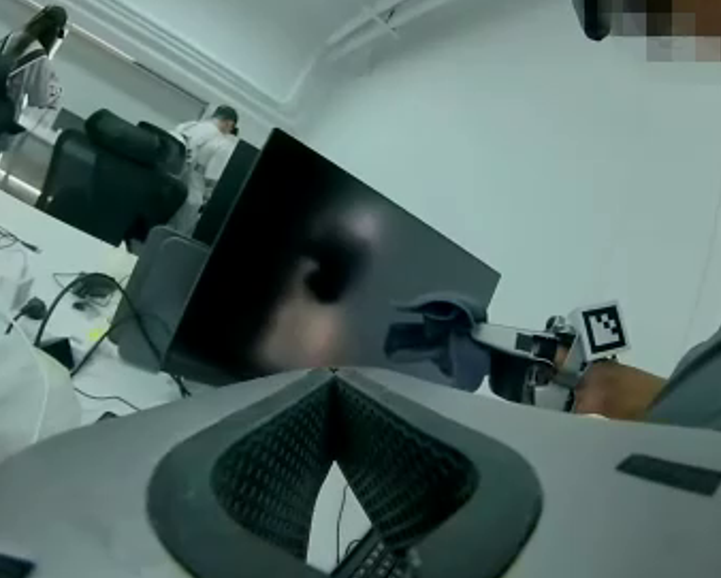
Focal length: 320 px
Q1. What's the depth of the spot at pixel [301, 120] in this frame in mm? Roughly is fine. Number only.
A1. 2909

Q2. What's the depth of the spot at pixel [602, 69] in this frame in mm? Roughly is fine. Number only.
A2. 967

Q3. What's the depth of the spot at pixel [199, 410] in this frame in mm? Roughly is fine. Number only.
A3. 82

